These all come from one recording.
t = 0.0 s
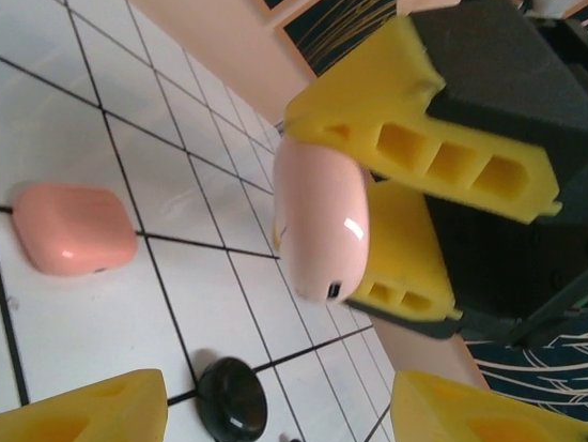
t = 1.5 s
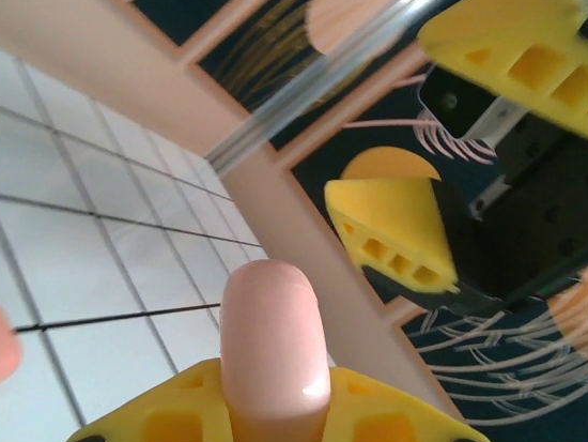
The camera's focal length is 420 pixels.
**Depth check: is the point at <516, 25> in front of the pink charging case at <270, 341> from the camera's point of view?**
no

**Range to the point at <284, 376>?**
6.9 cm

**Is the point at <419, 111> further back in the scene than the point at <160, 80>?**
yes

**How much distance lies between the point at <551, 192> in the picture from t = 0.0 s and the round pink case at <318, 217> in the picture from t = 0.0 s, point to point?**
5.1 cm

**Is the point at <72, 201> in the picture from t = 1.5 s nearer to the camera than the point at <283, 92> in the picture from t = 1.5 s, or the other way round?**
the point at <72, 201> in the picture from t = 1.5 s

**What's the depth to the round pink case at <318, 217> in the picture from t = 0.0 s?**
9.8 cm

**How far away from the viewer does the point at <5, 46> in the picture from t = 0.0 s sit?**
23.2 cm

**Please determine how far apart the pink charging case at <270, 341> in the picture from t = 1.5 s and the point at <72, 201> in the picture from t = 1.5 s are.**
32.8 cm

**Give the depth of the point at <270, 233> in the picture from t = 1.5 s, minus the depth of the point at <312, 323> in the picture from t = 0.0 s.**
36.2 cm

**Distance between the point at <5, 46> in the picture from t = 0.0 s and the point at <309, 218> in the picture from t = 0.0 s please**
23.6 cm

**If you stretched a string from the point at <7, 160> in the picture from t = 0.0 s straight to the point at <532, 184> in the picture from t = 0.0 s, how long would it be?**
21.2 cm

